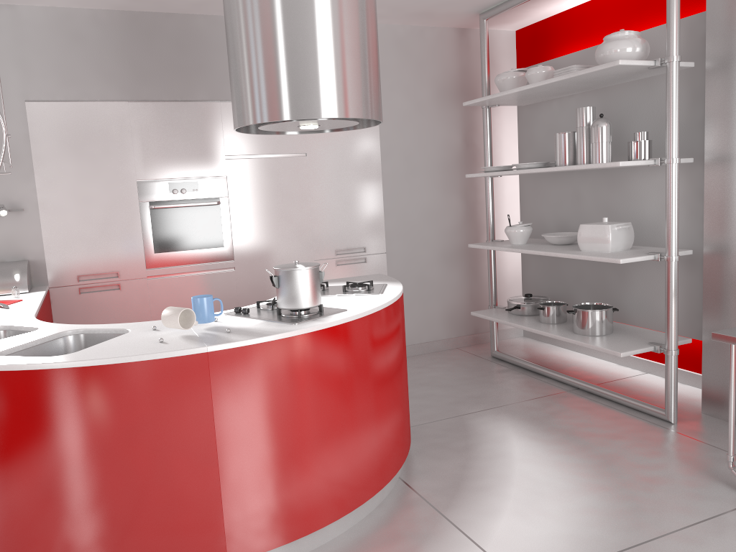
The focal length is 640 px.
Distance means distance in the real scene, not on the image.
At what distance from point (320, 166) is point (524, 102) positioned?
1542mm

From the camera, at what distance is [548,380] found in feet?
14.3

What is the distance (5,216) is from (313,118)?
2.43 metres

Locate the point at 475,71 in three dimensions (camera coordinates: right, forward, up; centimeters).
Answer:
(88, 519, 167)

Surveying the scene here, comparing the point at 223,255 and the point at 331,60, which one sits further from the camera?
the point at 223,255

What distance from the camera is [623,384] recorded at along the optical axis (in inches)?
165

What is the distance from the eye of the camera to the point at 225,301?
4.56 meters

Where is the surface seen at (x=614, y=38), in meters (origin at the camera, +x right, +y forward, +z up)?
(1.35, 3.49, 1.30)

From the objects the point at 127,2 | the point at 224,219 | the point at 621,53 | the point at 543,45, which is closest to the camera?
the point at 621,53

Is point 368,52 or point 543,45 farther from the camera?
point 543,45

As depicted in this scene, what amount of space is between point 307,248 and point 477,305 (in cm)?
161

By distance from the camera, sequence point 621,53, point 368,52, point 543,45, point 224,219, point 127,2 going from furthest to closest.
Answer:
point 543,45 > point 224,219 > point 127,2 > point 621,53 > point 368,52

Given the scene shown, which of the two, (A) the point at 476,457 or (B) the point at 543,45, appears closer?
(A) the point at 476,457

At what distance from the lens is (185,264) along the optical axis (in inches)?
174

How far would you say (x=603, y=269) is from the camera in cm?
428

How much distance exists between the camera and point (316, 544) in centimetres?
248

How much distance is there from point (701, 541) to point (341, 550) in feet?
4.42

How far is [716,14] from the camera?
327 cm

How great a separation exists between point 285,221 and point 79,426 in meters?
2.77

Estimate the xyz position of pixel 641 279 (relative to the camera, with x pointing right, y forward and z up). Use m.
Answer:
(1.71, 3.99, -0.02)

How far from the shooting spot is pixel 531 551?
2368 millimetres

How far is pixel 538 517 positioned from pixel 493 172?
242 centimetres

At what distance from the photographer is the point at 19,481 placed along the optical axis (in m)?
2.10
